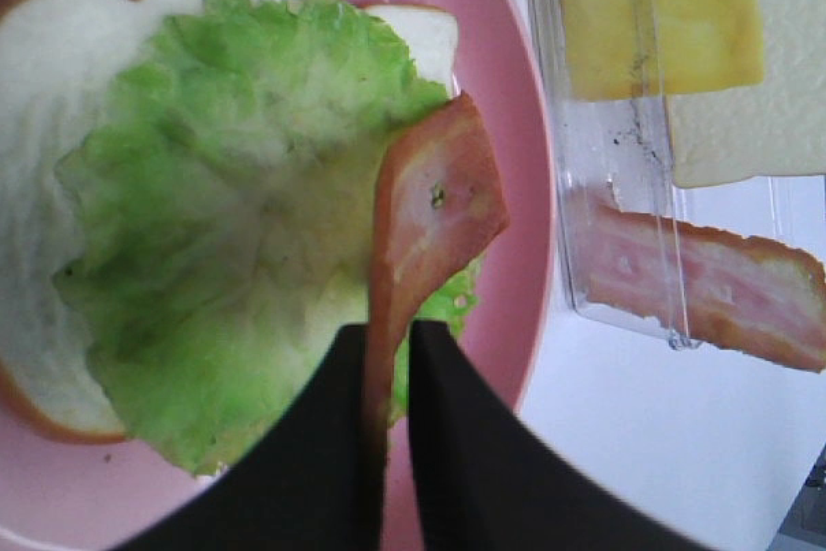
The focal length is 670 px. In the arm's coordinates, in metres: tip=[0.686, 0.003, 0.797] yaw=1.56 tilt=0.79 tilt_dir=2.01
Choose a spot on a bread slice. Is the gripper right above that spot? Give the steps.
Bread slice: at (40, 48)
Going straight down, the gripper lands at: (258, 325)
Error right in the picture ≈ -0.042 m
Error up in the picture ≈ 0.058 m
Picture right, in the arm's axes = (cos(yaw), sin(yaw)) = (cos(1.56), sin(1.56)) = (0.011, 1.000)
Picture up, in the arm's axes = (-sin(yaw), cos(yaw)) = (-1.000, 0.011)
Move = error right * picture right + error up * picture up = -0.042 * (0.011, 1.000) + 0.058 * (-1.000, 0.011) = (-0.058, -0.041) m
New position = tip + move = (0.686, 0.003) + (-0.058, -0.041) = (0.628, -0.038) m
Length of the move = sqrt((-0.058)^2 + (-0.041)^2) = 0.071 m
Lined up (within 0.02 m)? 0.071 >= 0.02, so no
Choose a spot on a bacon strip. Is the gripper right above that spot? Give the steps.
Bacon strip: at (756, 301)
Going straight down, the gripper lands at: (258, 325)
Error right in the picture ≈ 0.167 m
Error up in the picture ≈ -0.008 m, after correcting for the viewing angle (in raw pixels, the point is above the landing spot)
Picture right, in the arm's axes = (cos(yaw), sin(yaw)) = (cos(1.56), sin(1.56)) = (0.011, 1.000)
Picture up, in the arm's axes = (-sin(yaw), cos(yaw)) = (-1.000, 0.011)
Move = error right * picture right + error up * picture up = 0.167 * (0.011, 1.000) + (-0.008) * (-1.000, 0.011) = (0.010, 0.167) m
New position = tip + move = (0.686, 0.003) + (0.010, 0.167) = (0.696, 0.170) m
Length of the move = sqrt(0.010^2 + 0.167^2) = 0.167 m
Lined up (within 0.02 m)? 0.167 >= 0.02, so no
